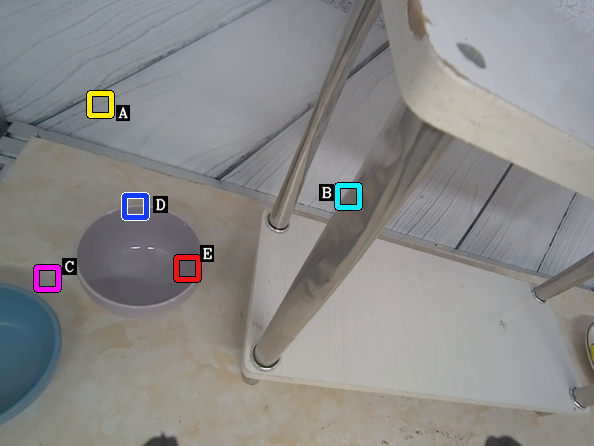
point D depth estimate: 36.1 cm
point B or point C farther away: point C
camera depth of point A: 44.7 cm
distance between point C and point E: 13.7 cm
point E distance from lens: 36.4 cm
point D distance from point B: 27.4 cm
